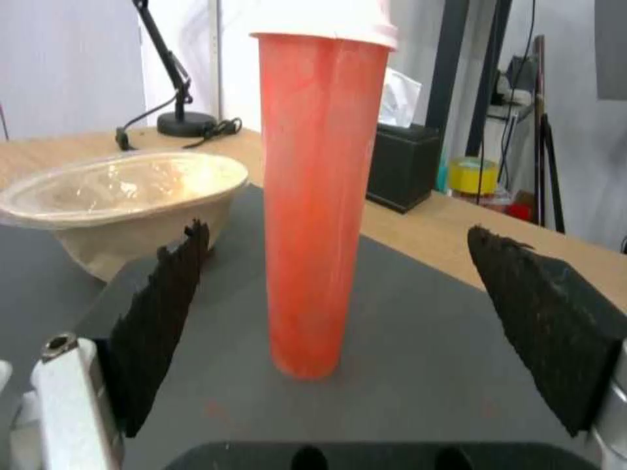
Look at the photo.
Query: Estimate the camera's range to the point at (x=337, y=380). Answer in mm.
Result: about 263 mm
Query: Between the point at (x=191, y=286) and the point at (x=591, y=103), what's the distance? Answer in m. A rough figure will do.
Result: about 2.74 m
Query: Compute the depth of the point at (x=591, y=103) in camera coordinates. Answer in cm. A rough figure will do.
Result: about 204 cm
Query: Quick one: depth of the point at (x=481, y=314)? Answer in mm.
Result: about 344 mm
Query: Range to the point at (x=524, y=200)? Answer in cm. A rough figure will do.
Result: about 233 cm
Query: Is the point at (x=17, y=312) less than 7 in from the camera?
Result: no
